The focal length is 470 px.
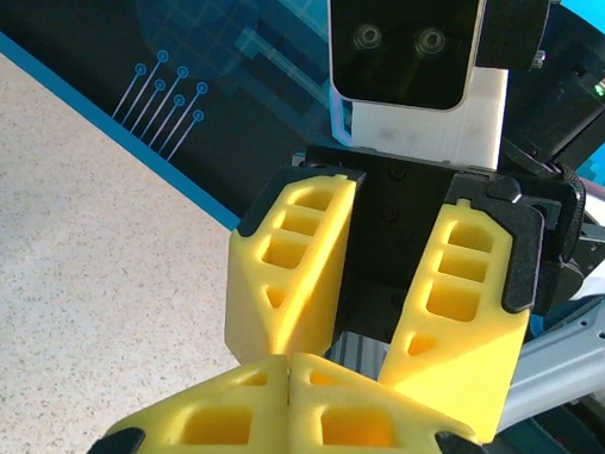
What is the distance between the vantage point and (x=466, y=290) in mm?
106

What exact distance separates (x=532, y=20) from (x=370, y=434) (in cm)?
11.3

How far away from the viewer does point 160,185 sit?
0.67 m

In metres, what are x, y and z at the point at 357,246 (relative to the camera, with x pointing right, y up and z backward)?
(0.019, -0.007, -0.165)

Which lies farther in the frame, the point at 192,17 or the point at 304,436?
the point at 192,17

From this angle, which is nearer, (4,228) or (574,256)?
(574,256)

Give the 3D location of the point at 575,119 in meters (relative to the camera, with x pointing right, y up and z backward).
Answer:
(0.130, 0.051, -0.222)

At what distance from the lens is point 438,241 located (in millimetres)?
118

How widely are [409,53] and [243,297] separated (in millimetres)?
84

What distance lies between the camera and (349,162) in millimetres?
158

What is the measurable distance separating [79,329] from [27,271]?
0.252 ft

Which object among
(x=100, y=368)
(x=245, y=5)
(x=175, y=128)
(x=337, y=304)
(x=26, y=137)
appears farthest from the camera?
(x=175, y=128)

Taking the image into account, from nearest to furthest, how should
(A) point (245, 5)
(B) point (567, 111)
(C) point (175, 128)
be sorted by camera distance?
(B) point (567, 111)
(A) point (245, 5)
(C) point (175, 128)

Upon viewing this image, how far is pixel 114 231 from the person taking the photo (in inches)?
21.55

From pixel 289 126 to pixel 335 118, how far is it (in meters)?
0.07

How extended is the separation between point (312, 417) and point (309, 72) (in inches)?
24.71

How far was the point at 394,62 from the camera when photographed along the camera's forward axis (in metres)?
0.14

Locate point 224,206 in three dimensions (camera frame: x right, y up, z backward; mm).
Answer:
(-129, 34, -762)

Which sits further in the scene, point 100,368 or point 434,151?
point 100,368

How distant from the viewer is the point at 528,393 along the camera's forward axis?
1.358 feet

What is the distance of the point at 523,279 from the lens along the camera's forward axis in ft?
0.35

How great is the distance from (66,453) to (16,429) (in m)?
0.04

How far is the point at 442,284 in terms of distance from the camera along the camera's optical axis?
10.8 cm
